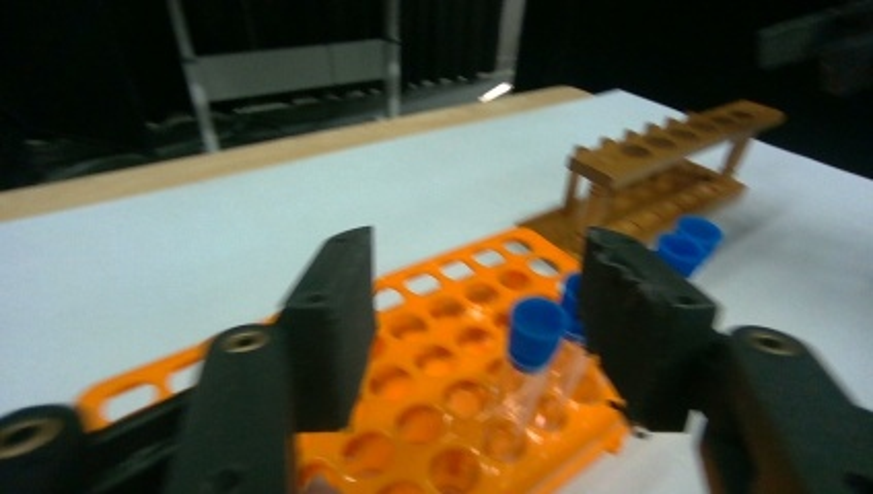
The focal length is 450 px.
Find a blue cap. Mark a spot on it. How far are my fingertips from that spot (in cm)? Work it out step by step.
Where the fingertips would meet: pixel (474, 277), depth ≈ 11.4 cm
Blue cap: pixel (540, 322), depth ≈ 12.5 cm
Forward = object depth - fingertip depth = 12.5 - 11.4 = 1.1 cm
Right of the fingertips ≈ 1.9 cm
Down from the fingertips ≈ 1.3 cm
Distance = sqrt(forward^2 + right^2 + down^2) = sqrt(1.1^2 + 1.9^2 + 1.3^2) = 2.6 cm
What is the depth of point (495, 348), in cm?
20.3
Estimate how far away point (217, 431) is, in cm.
5.2
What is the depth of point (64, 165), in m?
1.654
